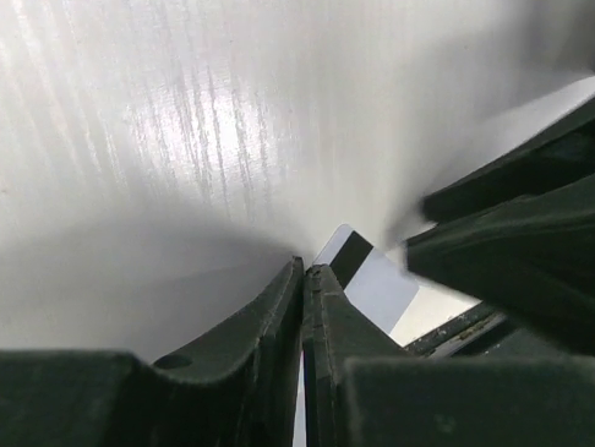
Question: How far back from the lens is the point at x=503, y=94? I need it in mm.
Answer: 180mm

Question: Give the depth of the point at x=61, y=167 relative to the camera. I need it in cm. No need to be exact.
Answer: 11cm

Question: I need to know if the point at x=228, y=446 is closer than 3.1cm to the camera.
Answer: no

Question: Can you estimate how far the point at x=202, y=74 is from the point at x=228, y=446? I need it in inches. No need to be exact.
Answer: 3in

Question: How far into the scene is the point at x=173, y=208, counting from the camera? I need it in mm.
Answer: 127mm

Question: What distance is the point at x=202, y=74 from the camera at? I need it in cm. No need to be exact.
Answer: 12cm

